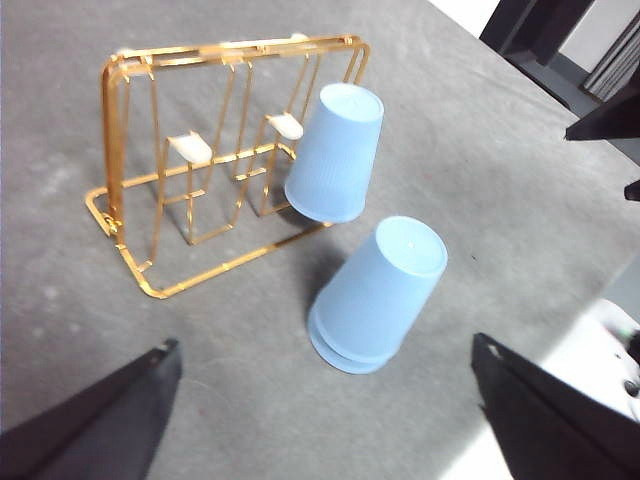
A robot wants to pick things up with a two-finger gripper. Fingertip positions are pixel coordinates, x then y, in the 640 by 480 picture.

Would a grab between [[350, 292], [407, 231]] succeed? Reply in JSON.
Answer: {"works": true}

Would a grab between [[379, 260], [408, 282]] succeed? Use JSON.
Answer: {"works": false, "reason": "too_narrow"}

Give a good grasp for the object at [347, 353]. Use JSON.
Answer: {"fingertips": [[344, 241], [437, 311]]}

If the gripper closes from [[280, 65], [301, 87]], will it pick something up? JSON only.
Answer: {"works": true}

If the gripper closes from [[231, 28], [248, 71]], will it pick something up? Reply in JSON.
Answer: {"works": false, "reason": "finger_hits_object"}

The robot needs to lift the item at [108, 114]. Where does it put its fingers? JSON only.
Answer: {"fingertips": [[244, 67], [269, 93]]}

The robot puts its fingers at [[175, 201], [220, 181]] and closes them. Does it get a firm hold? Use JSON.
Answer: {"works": true}

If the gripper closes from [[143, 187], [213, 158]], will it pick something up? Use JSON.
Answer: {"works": true}

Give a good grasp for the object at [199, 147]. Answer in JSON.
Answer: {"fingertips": [[135, 184], [217, 157]]}

